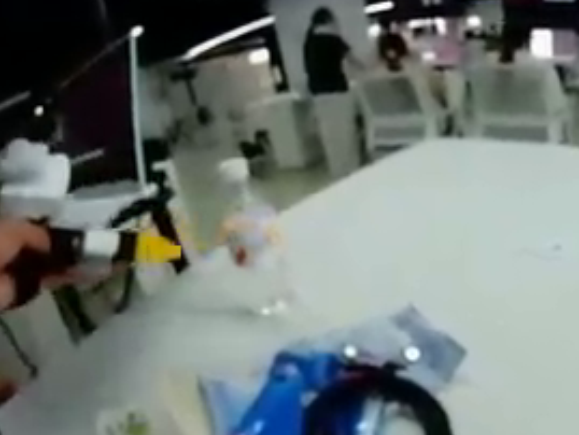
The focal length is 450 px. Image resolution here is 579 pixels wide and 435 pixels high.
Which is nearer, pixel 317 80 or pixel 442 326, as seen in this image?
pixel 442 326

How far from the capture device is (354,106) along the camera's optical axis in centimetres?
332.2

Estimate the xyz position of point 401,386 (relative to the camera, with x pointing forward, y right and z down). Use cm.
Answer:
(31.9, 8.4, 12.5)

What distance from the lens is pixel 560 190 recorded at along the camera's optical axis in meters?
0.68

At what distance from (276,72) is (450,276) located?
507.5cm

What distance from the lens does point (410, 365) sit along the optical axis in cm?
33.5

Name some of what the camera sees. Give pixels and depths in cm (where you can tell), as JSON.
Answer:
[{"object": "small pale box", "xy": [143, 431], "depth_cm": 31.7}, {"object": "bottle", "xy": [257, 250], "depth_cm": 49.3}, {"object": "cable coil", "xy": [379, 431]}, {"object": "blue packet", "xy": [276, 414], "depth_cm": 33.4}]

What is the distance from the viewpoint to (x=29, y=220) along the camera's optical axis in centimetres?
36.8

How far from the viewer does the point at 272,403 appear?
1.144 feet

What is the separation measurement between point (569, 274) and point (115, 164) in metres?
0.64

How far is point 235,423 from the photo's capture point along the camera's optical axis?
339 mm

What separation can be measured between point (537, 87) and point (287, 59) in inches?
134.06

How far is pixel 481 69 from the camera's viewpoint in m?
2.44

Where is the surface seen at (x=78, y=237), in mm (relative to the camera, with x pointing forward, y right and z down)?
(380, -187, 7)

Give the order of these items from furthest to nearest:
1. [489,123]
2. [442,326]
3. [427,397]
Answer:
[489,123] > [442,326] > [427,397]

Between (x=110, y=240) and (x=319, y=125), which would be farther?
(x=319, y=125)

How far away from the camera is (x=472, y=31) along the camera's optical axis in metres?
3.17

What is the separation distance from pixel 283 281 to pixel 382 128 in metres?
2.56
